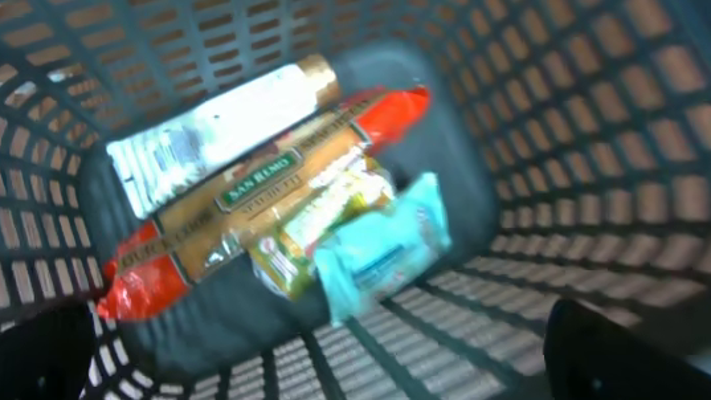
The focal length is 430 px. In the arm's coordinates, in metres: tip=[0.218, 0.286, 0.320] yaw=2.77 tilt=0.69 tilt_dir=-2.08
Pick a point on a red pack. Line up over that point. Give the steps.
Red pack: pixel (246, 190)
Where the gripper would land: (274, 283)
Offset right in the picture ≈ -0.025 m
Offset up in the picture ≈ 0.076 m
Picture right, in the arm's axes = (cos(yaw), sin(yaw)) = (cos(2.77), sin(2.77)) = (-0.932, 0.363)
Picture up, in the arm's axes = (-sin(yaw), cos(yaw)) = (-0.363, -0.932)
Move = offset right × picture right + offset up × picture up = -0.025 × (-0.932, 0.363) + 0.076 × (-0.363, -0.932) = (-0.004, -0.080) m
Target = tip + move = (0.218, 0.286) + (-0.004, -0.080) = (0.214, 0.206) m
Length of the move = √((-0.004)² + (-0.080)²) = 0.080 m
Lined up before moving (within 0.02 m)? 0.080 ≥ 0.02, so no
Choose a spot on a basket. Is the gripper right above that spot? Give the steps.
Basket: pixel (576, 130)
Where the gripper would land: (274, 283)
Offset right in the picture ≈ 0.211 m
Offset up in the picture ≈ 0.110 m
Picture right, in the arm's axes = (cos(yaw), sin(yaw)) = (cos(2.77), sin(2.77)) = (-0.932, 0.363)
Picture up, in the arm's axes = (-sin(yaw), cos(yaw)) = (-0.363, -0.932)
Move = offset right × picture right + offset up × picture up = 0.211 × (-0.932, 0.363) + 0.110 × (-0.363, -0.932) = (-0.237, -0.026) m
Target = tip + move = (0.218, 0.286) + (-0.237, -0.026) = (-0.019, 0.260) m
Length of the move = √((-0.237)² + (-0.026)²) = 0.238 m
Lined up (within 0.02 m)? 0.238 ≥ 0.02, so no
